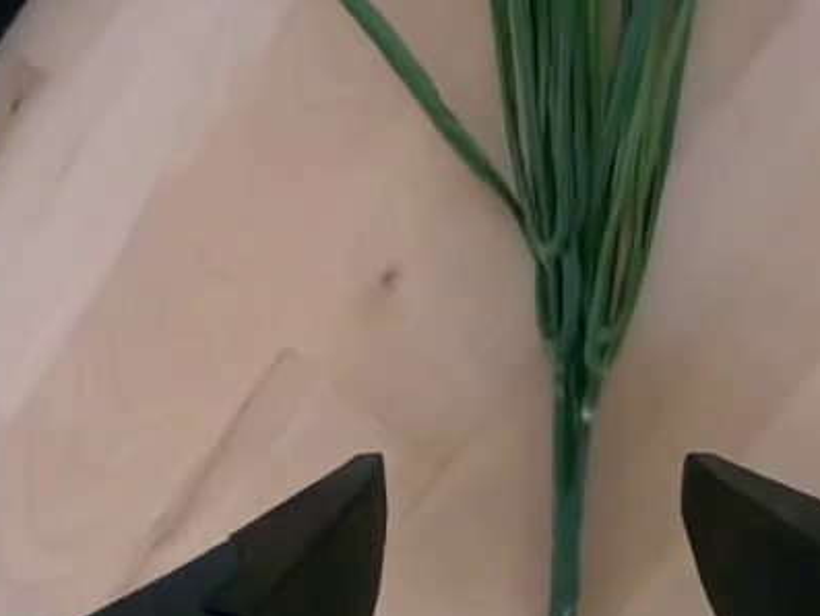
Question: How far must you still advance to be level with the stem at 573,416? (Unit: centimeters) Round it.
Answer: 3 centimeters.

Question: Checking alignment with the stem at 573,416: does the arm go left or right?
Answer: Right.

